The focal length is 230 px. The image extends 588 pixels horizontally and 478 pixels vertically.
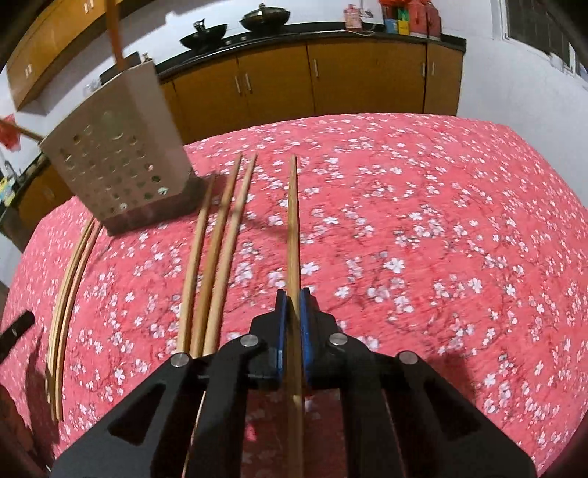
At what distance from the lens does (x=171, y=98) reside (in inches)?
37.32

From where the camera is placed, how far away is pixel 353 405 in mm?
47

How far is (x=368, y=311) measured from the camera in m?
0.118

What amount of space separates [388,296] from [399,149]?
178 millimetres

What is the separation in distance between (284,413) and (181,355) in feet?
0.208

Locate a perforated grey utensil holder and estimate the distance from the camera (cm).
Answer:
(118, 158), 13.6 cm

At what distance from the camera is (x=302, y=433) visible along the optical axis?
0.079 metres

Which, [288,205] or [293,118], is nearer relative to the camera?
[288,205]

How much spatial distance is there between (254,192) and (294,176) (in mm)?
40

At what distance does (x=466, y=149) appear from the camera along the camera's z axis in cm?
21.5

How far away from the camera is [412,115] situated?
0.286 meters

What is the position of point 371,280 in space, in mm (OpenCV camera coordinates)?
(47, 25, 130)

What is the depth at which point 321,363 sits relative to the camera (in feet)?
0.217

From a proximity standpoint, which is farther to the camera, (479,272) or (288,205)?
(288,205)

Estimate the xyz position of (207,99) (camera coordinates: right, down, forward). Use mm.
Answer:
(-472, -769, 1013)

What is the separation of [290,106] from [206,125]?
499 mm

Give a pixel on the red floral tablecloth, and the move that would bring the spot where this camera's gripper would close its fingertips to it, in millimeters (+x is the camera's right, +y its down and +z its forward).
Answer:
(423,228), offset (94, -44, 19)

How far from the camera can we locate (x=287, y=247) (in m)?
0.155

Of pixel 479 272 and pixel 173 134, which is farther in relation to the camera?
pixel 173 134
